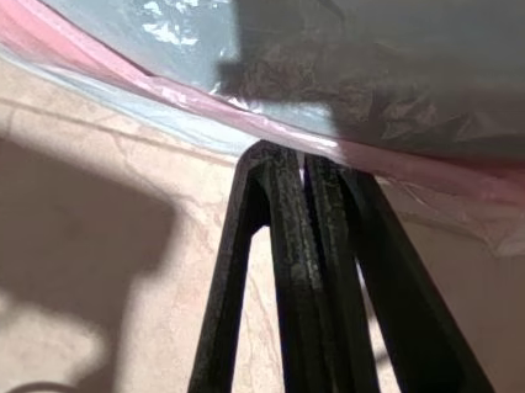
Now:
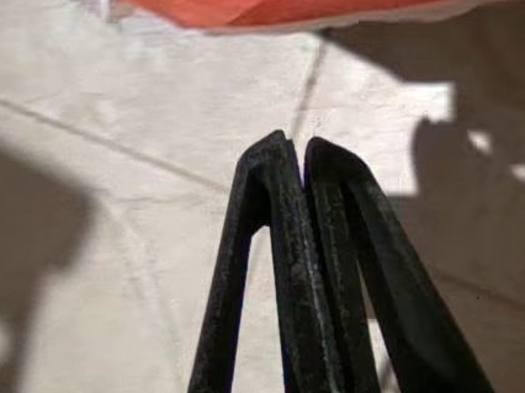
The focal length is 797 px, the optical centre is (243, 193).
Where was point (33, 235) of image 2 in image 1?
[120, 245]
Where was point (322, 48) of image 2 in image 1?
hidden
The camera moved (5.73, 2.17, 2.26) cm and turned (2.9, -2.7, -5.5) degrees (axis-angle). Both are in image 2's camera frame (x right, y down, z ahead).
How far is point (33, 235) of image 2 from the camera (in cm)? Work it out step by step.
In image 1: (120, 245)
Lens distortion: small
Corrected for the turn = (120, 245) rotated by (-2.9, 2.7, 5.5) degrees = (151, 275)
Shift in x = 151 − 33 = 118 px
Pixels from centre = 151 − 243 = -92 px
Depth = (focal length × move right − pixels from centre × move ahead) ÷ shift = (797 × 5.73 − (-92) × 2.26) ÷ 118 = (4566.81 − (-207.92)) ÷ 118 = 4774.73 ÷ 118 = 40.5 cm
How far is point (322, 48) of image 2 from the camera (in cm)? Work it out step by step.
In image 1: hidden, so can't triangulate
Depth by eye ≈ 34.2 cm
